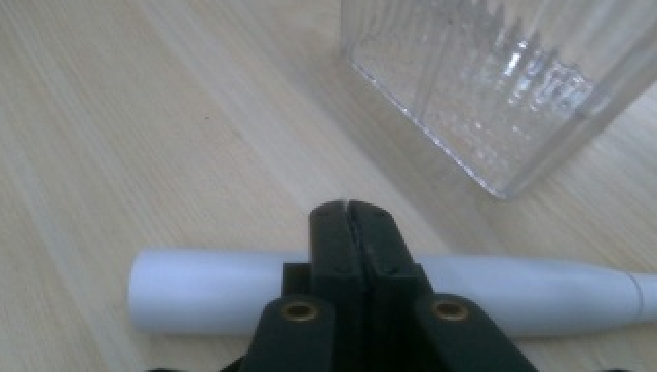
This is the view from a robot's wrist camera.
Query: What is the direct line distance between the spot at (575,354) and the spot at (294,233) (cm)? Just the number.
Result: 10
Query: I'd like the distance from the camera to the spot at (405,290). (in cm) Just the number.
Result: 8
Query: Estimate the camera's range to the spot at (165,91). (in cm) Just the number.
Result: 18
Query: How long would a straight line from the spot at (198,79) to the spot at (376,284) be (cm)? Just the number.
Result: 14
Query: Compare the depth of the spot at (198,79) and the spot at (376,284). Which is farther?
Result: spot at (198,79)
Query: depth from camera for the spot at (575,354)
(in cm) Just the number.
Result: 14
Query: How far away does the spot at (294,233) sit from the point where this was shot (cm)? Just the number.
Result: 16
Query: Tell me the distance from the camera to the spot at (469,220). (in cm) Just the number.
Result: 16
